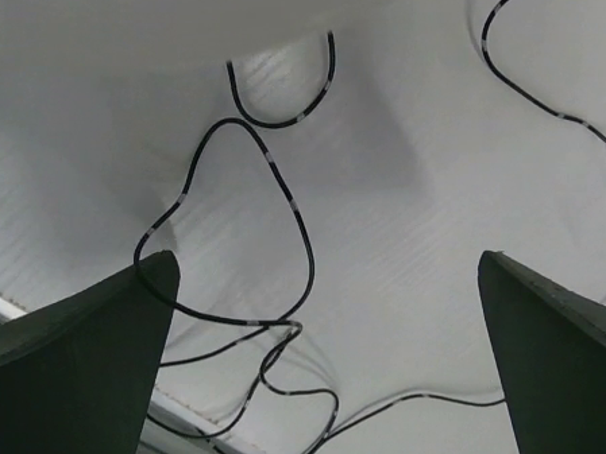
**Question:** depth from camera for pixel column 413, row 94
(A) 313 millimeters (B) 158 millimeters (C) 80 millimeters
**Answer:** (B) 158 millimeters

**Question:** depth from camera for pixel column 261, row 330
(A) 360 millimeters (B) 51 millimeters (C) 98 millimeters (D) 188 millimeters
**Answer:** (D) 188 millimeters

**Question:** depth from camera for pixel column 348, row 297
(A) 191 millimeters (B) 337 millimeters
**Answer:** (A) 191 millimeters

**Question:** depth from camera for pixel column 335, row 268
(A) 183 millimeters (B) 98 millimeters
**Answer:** (A) 183 millimeters

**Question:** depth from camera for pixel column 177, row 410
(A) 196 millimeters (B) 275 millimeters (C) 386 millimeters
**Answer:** (A) 196 millimeters

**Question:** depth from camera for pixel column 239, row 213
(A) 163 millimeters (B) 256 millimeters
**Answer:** (A) 163 millimeters

